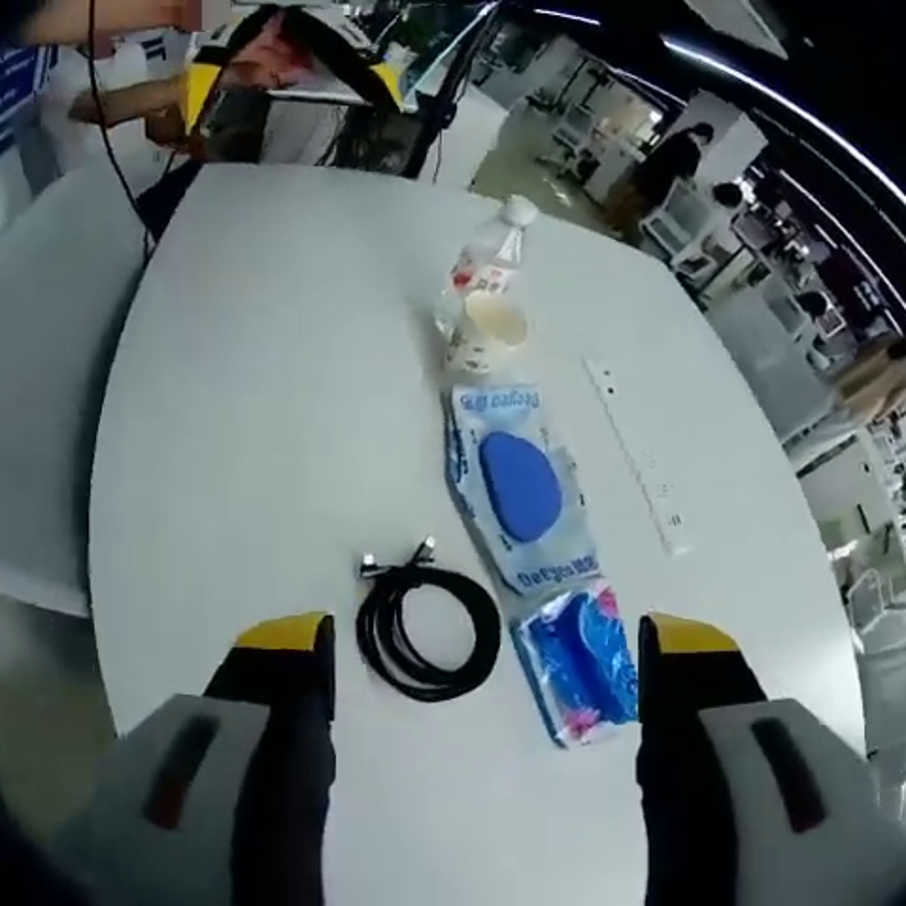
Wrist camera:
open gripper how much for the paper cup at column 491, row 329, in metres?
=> ~0.068 metres.
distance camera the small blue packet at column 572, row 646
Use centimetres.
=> ~29.7 centimetres.
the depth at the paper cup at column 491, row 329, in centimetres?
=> ~36.8 centimetres.
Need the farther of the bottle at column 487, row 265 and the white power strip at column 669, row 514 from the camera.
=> The white power strip.
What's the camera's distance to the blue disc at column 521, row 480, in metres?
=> ~0.372 metres.
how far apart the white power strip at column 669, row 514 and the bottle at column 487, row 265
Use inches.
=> ~14.3 inches.
